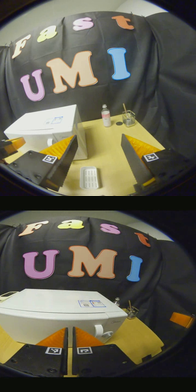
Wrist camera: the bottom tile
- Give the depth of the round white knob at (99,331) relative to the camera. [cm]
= 21.0
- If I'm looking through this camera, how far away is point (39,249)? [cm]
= 47.8
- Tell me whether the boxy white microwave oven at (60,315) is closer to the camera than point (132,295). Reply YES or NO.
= YES
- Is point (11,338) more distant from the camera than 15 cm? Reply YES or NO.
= YES
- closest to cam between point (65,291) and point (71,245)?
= point (65,291)
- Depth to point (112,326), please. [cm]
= 25.0
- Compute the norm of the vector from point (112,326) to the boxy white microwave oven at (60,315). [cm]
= 16.3
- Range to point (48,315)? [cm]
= 16.6
